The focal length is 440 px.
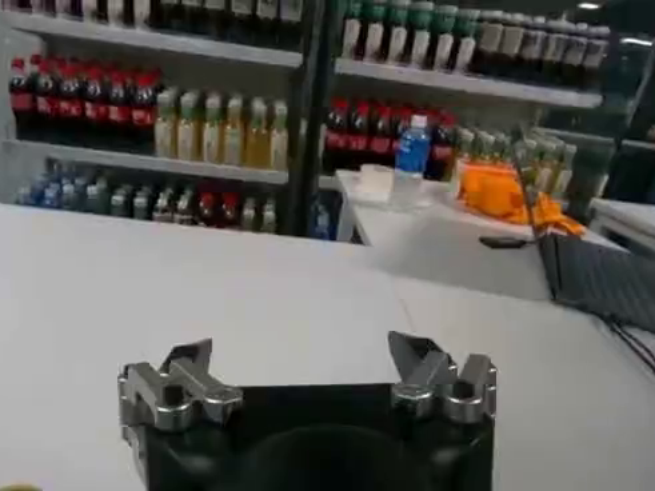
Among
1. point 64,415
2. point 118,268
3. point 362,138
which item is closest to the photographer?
point 64,415

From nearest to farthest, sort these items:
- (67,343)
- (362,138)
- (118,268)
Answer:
1. (67,343)
2. (118,268)
3. (362,138)

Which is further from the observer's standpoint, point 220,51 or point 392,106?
point 392,106

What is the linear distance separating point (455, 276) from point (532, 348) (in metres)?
0.189

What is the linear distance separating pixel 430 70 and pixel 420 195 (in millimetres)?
503

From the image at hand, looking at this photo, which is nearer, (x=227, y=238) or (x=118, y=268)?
(x=118, y=268)

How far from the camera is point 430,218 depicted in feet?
3.273

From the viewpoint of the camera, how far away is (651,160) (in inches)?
104.72

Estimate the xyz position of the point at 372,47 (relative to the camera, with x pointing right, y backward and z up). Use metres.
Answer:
(0.136, -1.375, 0.606)

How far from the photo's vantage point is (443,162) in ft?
4.960

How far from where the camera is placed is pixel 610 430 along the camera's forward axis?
1.390 feet

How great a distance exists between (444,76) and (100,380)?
132.9 cm

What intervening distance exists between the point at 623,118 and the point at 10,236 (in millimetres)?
1669

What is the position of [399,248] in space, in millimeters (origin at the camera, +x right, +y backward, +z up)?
(124, -785, -6)

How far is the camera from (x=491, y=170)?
1.168 metres

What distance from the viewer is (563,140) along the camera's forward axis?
161.8 cm

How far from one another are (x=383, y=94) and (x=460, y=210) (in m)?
0.690

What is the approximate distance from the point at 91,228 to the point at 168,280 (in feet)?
0.679

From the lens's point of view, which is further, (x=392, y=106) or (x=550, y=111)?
(x=550, y=111)

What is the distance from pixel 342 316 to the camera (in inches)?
21.00

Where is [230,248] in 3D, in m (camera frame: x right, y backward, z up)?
(-0.150, -0.665, -0.005)

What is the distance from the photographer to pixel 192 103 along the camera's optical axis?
134.1cm

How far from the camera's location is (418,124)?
951mm
